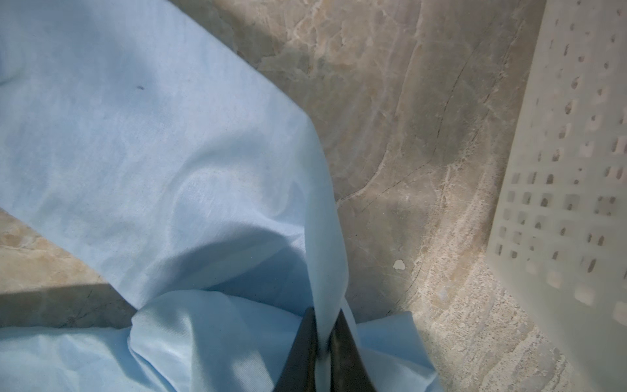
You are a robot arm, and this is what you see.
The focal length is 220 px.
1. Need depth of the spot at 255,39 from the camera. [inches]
5.4 inches
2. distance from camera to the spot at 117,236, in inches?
5.3 inches
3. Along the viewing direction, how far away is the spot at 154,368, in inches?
5.2 inches
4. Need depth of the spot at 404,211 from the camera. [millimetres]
153 millimetres
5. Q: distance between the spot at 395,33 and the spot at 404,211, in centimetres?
10.9 centimetres
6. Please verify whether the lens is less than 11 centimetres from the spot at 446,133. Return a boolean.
false
